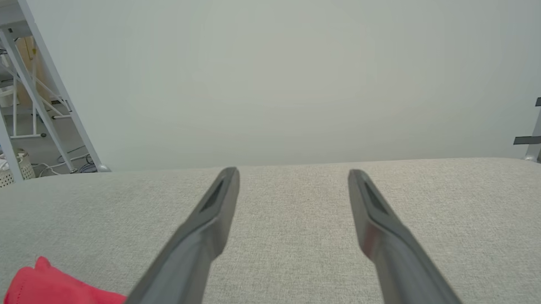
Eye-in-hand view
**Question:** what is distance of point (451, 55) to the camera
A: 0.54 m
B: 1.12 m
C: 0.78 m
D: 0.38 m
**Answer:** A

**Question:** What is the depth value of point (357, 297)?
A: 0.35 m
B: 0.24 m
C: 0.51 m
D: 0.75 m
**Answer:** B

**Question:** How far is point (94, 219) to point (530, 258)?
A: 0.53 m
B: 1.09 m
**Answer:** A

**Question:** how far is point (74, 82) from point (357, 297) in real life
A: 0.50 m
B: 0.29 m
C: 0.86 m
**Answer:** C

